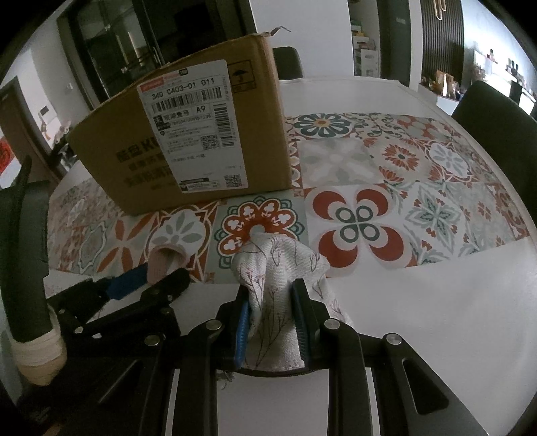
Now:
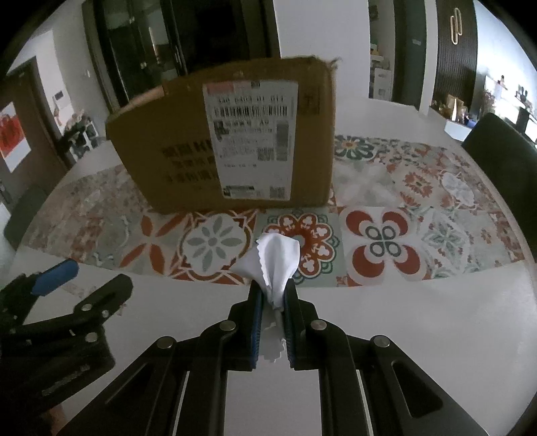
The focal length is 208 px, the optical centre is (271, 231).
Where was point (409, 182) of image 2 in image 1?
[390, 156]
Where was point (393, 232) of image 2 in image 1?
[370, 212]
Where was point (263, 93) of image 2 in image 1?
[192, 78]
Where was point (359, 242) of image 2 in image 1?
[328, 227]
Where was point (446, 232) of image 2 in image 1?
[436, 208]
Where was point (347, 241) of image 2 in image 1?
[313, 227]
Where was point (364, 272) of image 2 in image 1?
[333, 261]
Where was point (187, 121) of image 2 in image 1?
[131, 122]
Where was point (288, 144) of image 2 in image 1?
[231, 127]
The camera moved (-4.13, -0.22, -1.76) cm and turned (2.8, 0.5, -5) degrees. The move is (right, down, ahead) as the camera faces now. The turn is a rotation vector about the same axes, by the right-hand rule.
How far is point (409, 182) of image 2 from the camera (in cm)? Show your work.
Match in image 1: (390, 156)
Lens distortion: too large to triangulate
Depth: about 24.6 cm
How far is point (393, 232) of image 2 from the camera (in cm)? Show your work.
Match in image 1: (370, 212)
Lens distortion: too large to triangulate
Depth: about 19.9 cm
